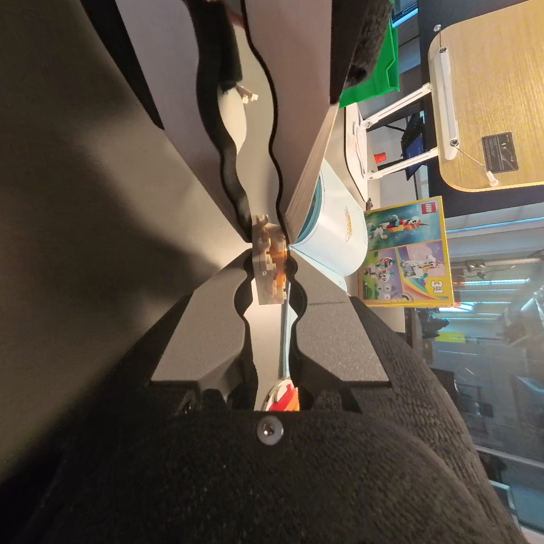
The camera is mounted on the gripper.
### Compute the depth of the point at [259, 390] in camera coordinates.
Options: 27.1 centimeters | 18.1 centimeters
18.1 centimeters

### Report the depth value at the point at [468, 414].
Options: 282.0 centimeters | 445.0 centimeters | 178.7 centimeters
445.0 centimeters

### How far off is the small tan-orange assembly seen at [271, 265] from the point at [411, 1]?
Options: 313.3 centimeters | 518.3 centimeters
313.3 centimeters

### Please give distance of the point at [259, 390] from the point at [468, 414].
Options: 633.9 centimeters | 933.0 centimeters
633.9 centimeters

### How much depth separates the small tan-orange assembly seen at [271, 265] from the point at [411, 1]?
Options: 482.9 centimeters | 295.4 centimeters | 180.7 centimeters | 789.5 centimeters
180.7 centimeters

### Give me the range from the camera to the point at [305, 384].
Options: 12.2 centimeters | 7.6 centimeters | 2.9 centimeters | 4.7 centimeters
7.6 centimeters

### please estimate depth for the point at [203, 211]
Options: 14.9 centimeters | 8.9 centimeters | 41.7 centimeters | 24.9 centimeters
14.9 centimeters

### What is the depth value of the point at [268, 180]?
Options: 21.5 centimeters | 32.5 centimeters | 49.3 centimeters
21.5 centimeters

